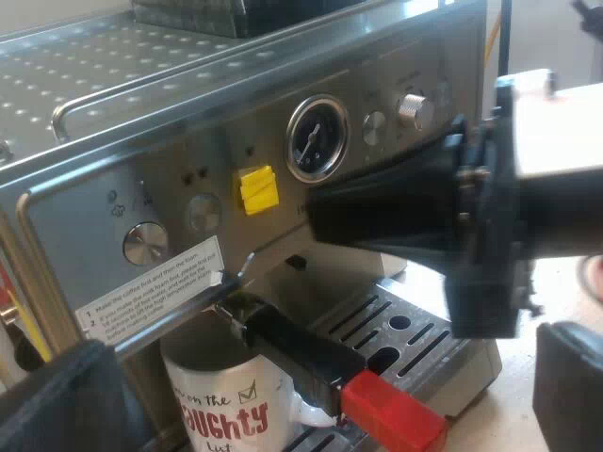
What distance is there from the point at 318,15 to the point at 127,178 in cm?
16.6

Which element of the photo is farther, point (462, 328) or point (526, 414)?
point (526, 414)

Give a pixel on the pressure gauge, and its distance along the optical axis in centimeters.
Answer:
[316, 138], 29.1 centimeters

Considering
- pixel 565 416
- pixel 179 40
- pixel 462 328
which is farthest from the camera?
pixel 179 40

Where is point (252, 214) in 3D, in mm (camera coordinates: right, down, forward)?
(-27, -13, 273)

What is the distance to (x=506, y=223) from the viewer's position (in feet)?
0.591

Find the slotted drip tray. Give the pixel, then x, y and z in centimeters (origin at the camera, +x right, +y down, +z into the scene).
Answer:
(415,330), at (9.1, 7.7, 49.1)

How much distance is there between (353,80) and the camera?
296 mm

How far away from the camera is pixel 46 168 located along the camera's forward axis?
202 mm

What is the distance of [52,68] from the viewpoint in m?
0.308

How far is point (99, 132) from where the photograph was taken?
0.212 metres

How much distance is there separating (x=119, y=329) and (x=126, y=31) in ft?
0.694

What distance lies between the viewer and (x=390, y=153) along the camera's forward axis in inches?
13.14

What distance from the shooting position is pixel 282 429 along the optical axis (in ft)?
1.286

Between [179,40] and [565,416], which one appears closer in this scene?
[565,416]

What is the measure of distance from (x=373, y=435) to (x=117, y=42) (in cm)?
26.3

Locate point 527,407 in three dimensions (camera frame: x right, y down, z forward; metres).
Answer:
(0.181, 0.139, 0.479)

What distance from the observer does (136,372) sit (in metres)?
0.390

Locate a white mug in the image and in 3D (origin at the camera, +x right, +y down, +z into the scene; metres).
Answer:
[226,395], at (-0.051, 0.096, 0.353)

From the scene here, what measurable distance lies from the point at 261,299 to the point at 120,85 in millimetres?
137
